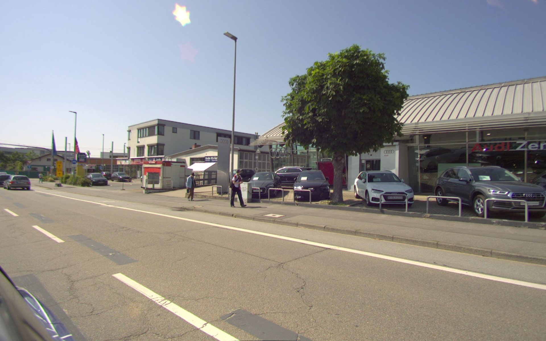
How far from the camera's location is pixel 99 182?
35.7 metres

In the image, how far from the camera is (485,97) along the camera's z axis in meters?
17.3

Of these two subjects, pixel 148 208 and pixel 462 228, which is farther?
pixel 148 208

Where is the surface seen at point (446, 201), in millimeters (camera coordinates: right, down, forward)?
(7415, 1319, 11855)

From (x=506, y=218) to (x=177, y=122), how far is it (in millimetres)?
52089

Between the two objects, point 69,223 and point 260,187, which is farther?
point 260,187

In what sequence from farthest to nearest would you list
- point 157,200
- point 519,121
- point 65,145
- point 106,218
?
point 65,145
point 157,200
point 519,121
point 106,218

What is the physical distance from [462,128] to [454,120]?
1600mm

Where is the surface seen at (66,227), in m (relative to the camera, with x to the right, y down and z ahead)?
(-5.61, 1.57, 7.87)

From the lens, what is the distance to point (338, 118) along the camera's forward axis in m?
11.8

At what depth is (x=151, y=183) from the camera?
24.4 metres

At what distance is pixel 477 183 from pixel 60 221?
44.6 ft

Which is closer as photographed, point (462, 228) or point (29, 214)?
point (462, 228)

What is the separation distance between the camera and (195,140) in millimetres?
56264

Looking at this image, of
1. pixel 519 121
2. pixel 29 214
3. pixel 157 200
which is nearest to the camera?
pixel 29 214

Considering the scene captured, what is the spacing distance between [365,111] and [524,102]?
10.6 metres

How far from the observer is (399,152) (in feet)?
55.8

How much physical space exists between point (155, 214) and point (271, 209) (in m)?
4.65

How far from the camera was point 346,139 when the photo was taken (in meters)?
11.9

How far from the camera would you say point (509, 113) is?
1435 cm

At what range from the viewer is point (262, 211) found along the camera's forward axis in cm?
1192

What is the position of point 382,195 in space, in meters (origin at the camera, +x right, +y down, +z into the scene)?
(4.54, 1.01, 11.28)

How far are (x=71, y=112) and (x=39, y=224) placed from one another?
33.9 meters
